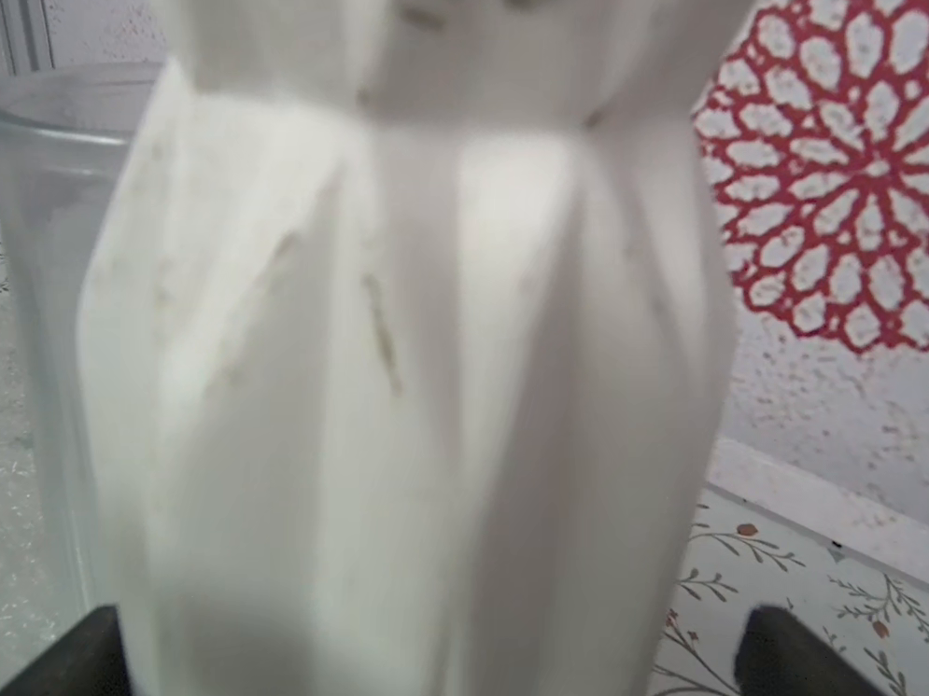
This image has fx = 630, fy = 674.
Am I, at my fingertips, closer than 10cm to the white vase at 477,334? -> yes
